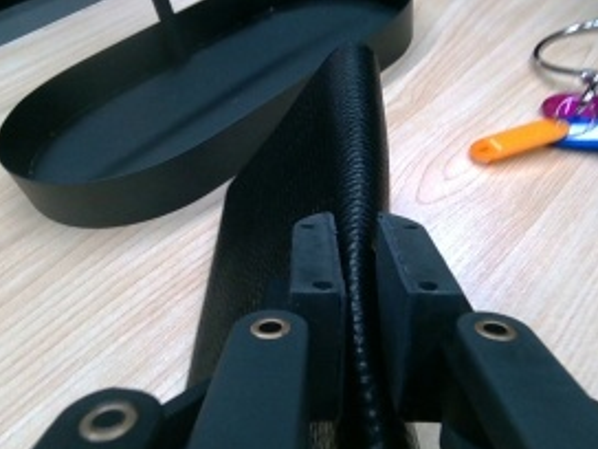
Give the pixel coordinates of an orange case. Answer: There isn't an orange case in this view.
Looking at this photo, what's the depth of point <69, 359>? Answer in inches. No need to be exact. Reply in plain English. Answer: Around 8 inches.
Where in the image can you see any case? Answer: <326, 172>
